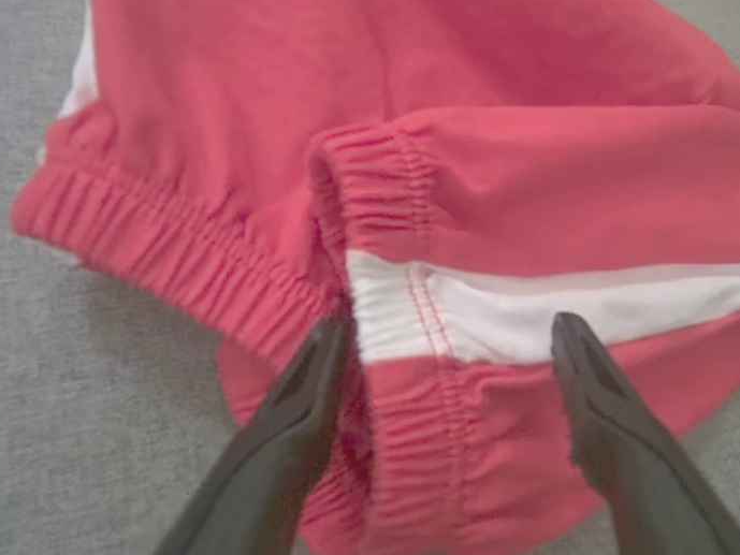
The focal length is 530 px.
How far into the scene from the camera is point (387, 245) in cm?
10.8

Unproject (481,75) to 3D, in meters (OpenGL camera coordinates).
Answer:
(0.033, 0.059, -0.152)

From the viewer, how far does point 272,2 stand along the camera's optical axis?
13.5cm

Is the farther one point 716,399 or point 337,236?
point 716,399

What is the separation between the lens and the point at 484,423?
0.102m

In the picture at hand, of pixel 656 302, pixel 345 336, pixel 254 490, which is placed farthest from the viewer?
pixel 656 302

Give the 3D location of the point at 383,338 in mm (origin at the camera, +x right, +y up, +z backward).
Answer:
(3, -12, -100)

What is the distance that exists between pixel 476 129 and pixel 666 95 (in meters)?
0.067

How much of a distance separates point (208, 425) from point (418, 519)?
2.09 inches

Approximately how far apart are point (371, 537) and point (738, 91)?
0.520 feet

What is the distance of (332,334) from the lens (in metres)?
0.097

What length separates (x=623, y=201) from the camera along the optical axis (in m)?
0.126

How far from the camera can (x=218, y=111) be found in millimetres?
128

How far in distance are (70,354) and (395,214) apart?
81mm

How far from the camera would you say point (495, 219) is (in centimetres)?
11.4

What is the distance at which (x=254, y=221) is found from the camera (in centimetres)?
12.2

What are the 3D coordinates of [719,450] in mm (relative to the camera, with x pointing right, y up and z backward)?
(102, -51, -139)

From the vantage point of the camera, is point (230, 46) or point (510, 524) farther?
point (230, 46)

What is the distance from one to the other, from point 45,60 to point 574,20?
0.519ft

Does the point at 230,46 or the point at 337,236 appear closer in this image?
the point at 337,236

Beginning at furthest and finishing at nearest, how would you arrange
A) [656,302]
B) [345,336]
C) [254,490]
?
[656,302]
[345,336]
[254,490]

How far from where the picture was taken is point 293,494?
7.6 cm

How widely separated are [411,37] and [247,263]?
8.2cm
